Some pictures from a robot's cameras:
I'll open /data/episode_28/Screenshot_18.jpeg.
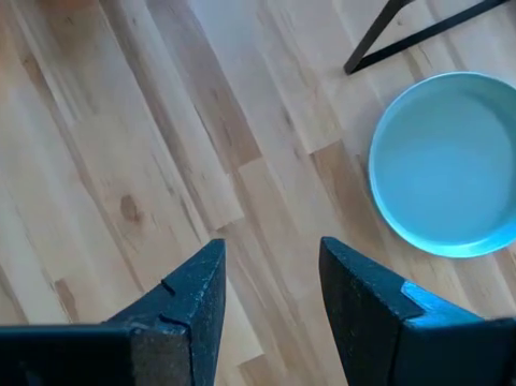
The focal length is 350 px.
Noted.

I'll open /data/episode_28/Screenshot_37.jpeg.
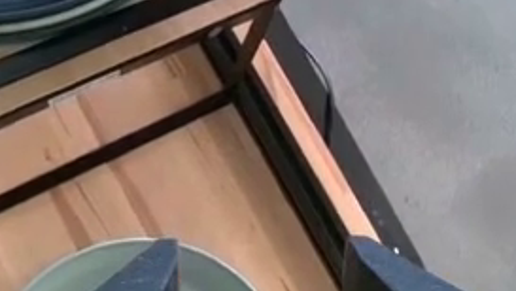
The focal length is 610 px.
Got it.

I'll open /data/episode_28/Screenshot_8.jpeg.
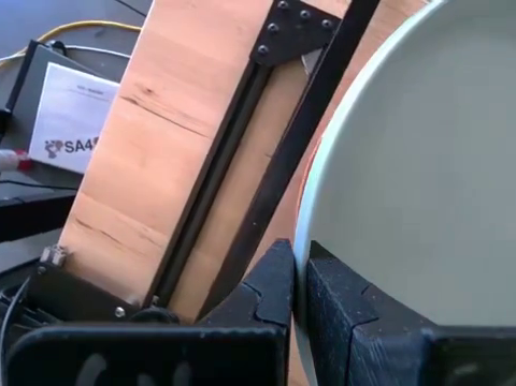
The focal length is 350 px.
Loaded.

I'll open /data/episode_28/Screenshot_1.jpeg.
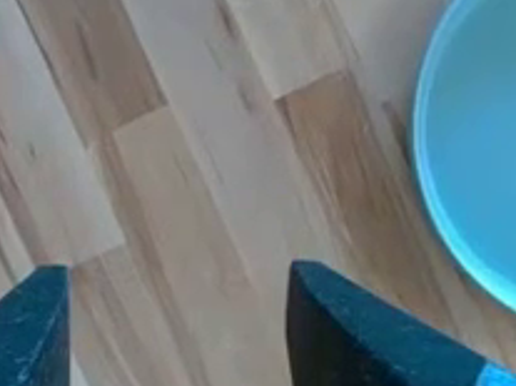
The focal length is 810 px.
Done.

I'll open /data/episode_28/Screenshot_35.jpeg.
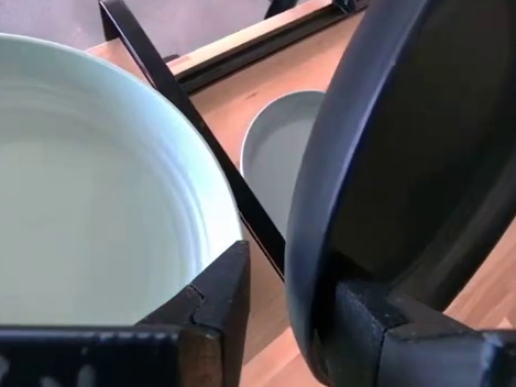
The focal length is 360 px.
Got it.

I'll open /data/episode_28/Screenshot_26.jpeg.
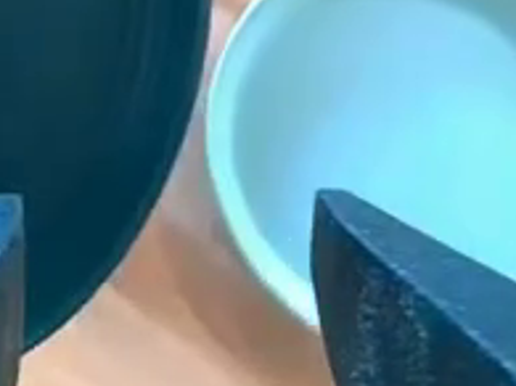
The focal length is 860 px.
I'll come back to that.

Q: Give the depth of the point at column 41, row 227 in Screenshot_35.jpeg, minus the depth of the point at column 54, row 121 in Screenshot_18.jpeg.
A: -8.1 in
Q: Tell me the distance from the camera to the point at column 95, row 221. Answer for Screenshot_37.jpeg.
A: roughly 15.4 in
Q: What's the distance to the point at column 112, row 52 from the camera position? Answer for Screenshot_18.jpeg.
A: roughly 14.3 in
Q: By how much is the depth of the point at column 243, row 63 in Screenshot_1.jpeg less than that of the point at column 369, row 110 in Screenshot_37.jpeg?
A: 42.8 in
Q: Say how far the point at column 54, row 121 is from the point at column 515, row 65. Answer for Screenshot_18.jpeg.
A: roughly 19.4 in
